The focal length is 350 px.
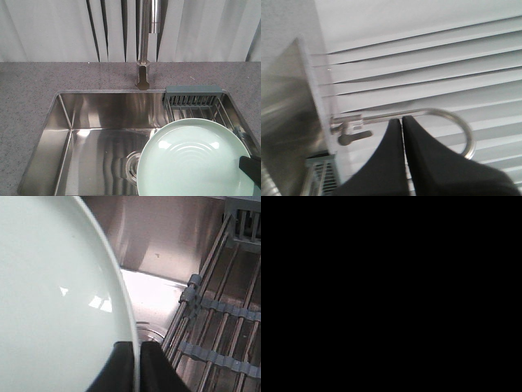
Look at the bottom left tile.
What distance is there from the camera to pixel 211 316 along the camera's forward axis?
418 millimetres

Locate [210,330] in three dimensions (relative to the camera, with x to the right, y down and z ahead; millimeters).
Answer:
(96, 44, 417)

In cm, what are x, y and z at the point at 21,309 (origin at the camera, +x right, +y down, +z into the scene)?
(-4.6, 0.7, 14.7)

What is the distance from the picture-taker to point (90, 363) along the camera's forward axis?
5.37 inches

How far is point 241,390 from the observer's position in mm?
352

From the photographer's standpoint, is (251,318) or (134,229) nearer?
(251,318)

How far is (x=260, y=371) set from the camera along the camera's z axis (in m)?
0.36

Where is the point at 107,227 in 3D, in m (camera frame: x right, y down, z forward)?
(-0.041, -0.117, 0.603)

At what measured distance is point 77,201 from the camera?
0.453 ft

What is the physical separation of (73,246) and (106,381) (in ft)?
0.24

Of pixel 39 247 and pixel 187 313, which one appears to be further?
pixel 187 313

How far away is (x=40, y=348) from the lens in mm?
142

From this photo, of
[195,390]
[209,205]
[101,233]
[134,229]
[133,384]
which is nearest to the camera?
[133,384]

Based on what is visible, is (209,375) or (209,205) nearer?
(209,375)

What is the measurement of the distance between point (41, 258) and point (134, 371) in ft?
0.23

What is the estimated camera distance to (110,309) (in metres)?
0.14

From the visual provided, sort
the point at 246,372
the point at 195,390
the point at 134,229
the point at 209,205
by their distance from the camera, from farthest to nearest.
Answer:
1. the point at 134,229
2. the point at 209,205
3. the point at 195,390
4. the point at 246,372

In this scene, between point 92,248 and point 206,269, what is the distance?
0.28 metres

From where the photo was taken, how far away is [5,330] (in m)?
0.15

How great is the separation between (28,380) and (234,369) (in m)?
0.27

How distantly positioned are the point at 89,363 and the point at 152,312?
0.47 meters

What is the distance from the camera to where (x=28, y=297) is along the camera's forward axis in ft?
0.48
